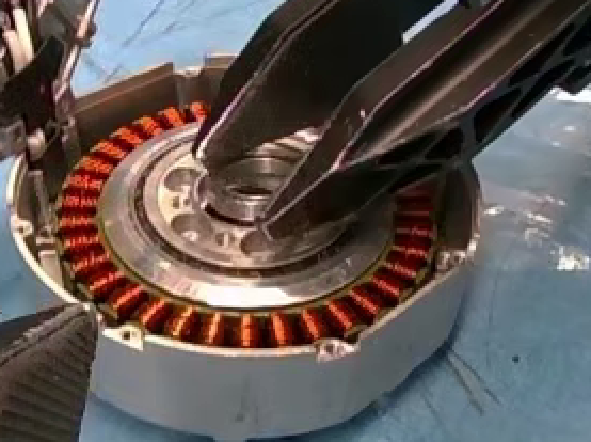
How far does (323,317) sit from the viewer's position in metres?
0.16

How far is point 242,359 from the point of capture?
139mm

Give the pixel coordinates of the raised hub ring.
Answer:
[242, 186]

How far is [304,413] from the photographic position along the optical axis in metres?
0.15

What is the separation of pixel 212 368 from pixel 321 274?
0.107 ft

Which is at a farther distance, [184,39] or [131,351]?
[184,39]

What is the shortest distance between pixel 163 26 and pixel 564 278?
0.16 meters

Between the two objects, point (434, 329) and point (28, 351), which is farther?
point (434, 329)

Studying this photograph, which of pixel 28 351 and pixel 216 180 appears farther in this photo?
pixel 216 180

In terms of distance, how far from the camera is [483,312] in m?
0.20

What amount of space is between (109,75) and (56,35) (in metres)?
0.08

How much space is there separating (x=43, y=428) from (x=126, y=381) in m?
0.06

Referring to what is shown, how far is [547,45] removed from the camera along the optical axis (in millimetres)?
151

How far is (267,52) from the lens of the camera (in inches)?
6.63

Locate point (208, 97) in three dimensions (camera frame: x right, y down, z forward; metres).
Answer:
(-0.021, -0.030, 0.208)

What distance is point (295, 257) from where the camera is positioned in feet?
0.54

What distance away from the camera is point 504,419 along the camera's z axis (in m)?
0.17

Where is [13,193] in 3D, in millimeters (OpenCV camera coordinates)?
(-55, -5, 166)
